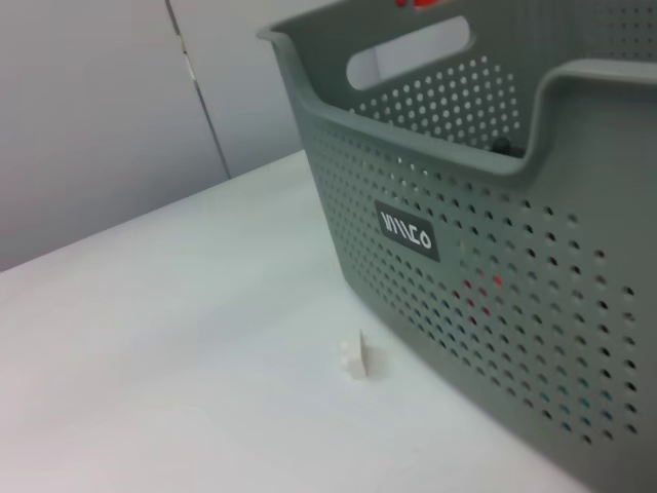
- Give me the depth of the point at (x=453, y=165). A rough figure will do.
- Around 0.24 meters.
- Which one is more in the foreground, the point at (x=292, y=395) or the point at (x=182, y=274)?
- Closer: the point at (x=292, y=395)
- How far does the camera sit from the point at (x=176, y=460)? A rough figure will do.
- The depth is 0.36 meters.
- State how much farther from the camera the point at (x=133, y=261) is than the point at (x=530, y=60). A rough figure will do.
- The gap is 0.12 meters.
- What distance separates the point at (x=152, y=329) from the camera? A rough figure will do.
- Close to 0.49 meters.
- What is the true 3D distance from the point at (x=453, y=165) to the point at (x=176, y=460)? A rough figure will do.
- 0.24 meters
